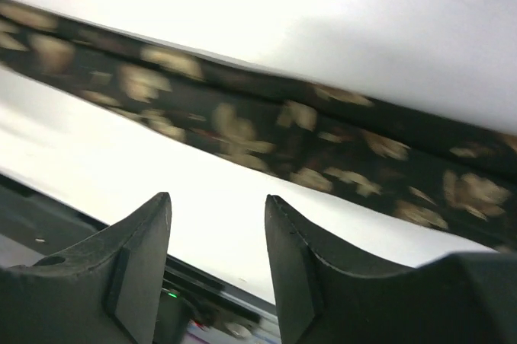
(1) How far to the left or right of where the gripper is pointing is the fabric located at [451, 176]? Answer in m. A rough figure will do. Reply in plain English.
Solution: With respect to the gripper tips, the lateral displacement of the fabric located at [451, 176] is 0.11 meters right.
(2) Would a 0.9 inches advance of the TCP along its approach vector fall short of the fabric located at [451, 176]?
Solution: no
